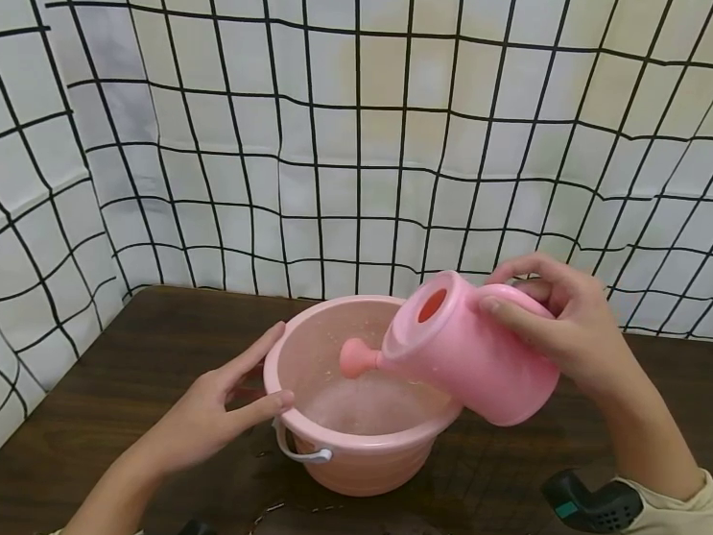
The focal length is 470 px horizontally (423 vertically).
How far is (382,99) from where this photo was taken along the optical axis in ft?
1.672

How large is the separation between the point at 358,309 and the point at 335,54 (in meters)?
0.299

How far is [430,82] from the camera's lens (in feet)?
1.642

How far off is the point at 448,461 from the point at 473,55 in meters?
0.496

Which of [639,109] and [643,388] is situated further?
[639,109]

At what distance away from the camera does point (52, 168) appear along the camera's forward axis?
505mm

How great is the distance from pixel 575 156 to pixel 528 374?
327mm

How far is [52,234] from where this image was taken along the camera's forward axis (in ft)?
1.764

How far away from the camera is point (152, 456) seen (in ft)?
1.233

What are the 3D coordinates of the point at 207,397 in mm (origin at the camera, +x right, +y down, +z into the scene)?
(-118, 115, 403)

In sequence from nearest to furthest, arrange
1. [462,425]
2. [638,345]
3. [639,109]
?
[639,109] < [462,425] < [638,345]

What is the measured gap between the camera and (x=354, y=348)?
44.0 centimetres

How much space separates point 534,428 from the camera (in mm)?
542

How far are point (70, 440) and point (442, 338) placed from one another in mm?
438

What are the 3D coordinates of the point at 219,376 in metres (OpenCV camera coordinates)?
(-0.113, 0.101, 0.418)

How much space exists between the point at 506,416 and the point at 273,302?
446mm

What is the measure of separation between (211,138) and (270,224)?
13.9cm

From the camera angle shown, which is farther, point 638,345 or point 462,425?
point 638,345

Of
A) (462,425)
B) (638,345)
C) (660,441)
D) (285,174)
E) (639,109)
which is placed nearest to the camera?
(660,441)

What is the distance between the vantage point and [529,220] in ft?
1.951

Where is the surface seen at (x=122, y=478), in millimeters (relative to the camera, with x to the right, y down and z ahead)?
(-165, 167, 370)

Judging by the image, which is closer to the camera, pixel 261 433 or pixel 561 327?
pixel 561 327

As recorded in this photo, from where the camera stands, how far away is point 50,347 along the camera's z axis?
0.588m
